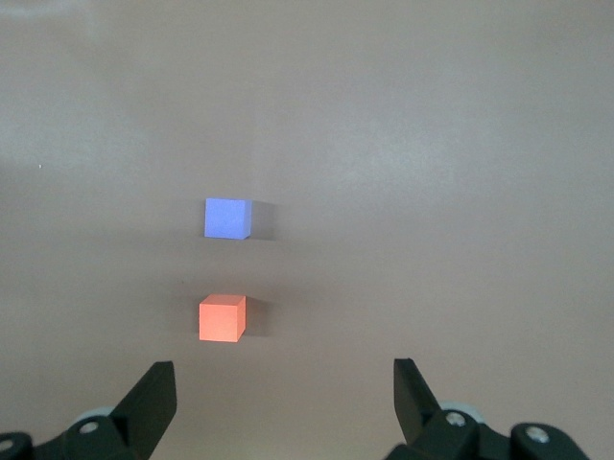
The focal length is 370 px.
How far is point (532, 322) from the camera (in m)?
0.61
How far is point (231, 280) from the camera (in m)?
0.64
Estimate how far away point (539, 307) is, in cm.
61.1
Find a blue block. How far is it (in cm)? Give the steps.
Position in the image: (226, 216)
Opposite edges: (227, 237), (228, 198)
Apparent size = √((228 - 227)² + (237 - 198)²) = 39 px
Actual size ≈ 6.0 cm
Depth = focal length × actual size / apparent size = 370 × 6.0 / 39 = 56.9 cm
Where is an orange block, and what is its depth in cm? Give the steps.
Position in the image: (223, 311)
Opposite edges: (221, 340), (223, 294)
Apparent size = √((223 - 221)² + (340 - 294)²) = 46 px
Actual size ≈ 7.5 cm
Depth = focal length × actual size / apparent size = 370 × 7.5 / 46 = 60.3 cm
